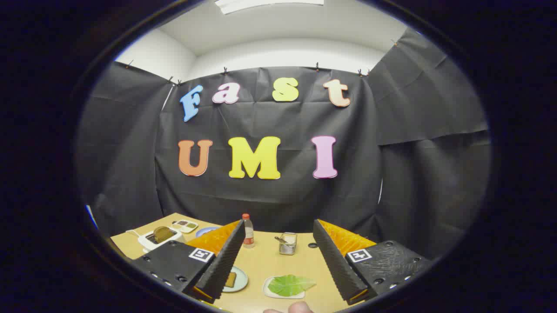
Q: How far from the camera would you say the metal holder located at [290, 245] is? No need to be exact.
A: 51 centimetres
Q: What's the camera depth reading for the desk located at [270, 261]? No need to be exact.
A: 45 centimetres
Q: is the camera less than 200 centimetres away from the small dish located at [186, 225]
A: yes
Q: Judge whether the spot at pixel [365, 145] lies more than 200 centimetres away from the camera.
A: no
Q: camera to the spot at pixel [360, 202] distance pls
No need to be exact.
A: 81 centimetres
Q: At what distance from the camera does the spot at pixel [187, 191] appear? No need to be exact.
A: 88 centimetres
